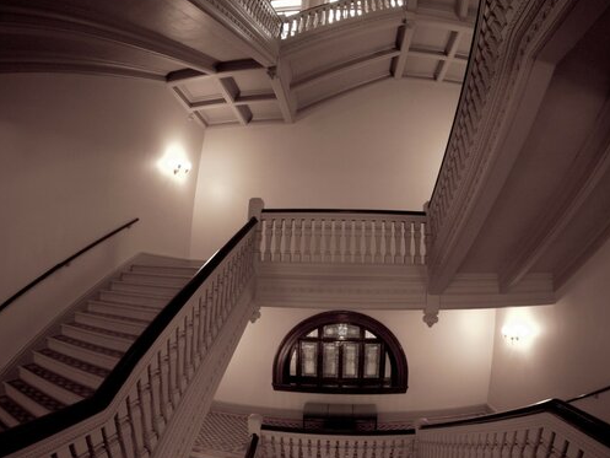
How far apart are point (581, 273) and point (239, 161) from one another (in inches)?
225

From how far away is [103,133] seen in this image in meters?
4.28

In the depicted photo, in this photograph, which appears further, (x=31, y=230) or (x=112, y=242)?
(x=112, y=242)

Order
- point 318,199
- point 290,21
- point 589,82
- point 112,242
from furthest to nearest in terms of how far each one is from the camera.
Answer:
point 318,199
point 290,21
point 112,242
point 589,82

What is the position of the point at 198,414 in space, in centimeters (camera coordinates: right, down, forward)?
(-80, 139, 242)

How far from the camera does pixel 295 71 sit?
569 centimetres

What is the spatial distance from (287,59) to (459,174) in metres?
3.46

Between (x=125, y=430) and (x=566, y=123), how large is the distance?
11.8 feet

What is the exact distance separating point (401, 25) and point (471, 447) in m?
6.13

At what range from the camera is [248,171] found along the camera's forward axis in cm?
646

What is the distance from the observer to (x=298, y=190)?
6.31 meters

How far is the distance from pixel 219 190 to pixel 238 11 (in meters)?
3.28

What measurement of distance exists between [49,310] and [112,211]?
1.43m

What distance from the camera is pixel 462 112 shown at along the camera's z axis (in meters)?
2.93

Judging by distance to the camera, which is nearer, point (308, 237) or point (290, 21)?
point (308, 237)

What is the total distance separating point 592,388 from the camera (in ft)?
12.4

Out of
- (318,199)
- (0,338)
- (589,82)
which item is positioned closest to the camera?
(589,82)

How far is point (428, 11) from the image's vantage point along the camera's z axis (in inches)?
213

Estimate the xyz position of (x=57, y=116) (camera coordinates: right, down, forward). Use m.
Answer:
(-2.83, -1.29, 3.65)

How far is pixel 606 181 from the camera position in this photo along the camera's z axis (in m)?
3.04

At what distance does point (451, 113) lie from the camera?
6555 mm

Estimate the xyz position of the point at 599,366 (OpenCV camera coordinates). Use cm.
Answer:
(340, 159, 371)

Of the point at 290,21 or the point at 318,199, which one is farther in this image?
the point at 318,199
